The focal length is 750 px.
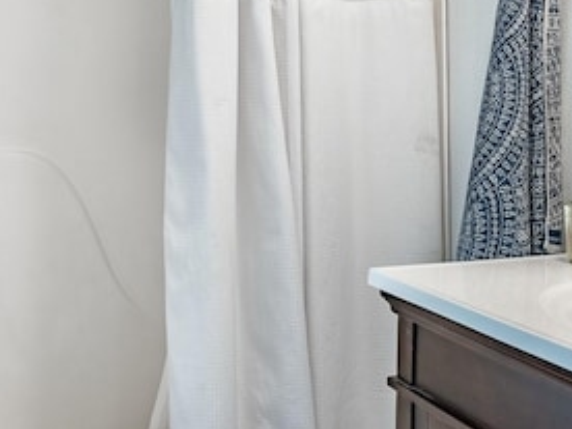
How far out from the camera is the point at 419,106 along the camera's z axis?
69.3 inches

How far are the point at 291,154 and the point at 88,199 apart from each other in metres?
0.84

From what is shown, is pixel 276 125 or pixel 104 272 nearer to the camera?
pixel 276 125

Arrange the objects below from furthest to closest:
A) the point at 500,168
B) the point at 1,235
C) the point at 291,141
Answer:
1. the point at 1,235
2. the point at 291,141
3. the point at 500,168

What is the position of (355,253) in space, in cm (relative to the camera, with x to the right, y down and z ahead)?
(16, 9, 175)

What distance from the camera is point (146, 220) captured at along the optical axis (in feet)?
7.65

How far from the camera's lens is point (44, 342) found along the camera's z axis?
2215 mm

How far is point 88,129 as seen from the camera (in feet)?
7.38

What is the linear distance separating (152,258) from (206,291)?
0.80 m

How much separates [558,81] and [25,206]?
151 cm

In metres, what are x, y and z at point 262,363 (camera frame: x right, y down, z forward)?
(-0.05, 0.32, 1.69)

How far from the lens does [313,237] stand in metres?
1.71

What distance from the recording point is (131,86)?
2.29 meters

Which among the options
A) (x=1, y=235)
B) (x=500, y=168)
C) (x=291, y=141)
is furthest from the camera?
(x=1, y=235)

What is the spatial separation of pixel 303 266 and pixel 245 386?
287 mm

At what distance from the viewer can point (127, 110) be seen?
2.29 m

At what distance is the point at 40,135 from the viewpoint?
2.20 metres

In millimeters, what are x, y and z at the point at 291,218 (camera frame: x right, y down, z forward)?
(13, 6, 1634)

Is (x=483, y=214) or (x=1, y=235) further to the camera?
(x=1, y=235)

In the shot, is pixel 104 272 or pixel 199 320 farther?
pixel 104 272

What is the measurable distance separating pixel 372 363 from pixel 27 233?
1.05 metres

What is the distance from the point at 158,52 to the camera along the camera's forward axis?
2295 millimetres

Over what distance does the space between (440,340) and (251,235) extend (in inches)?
27.2
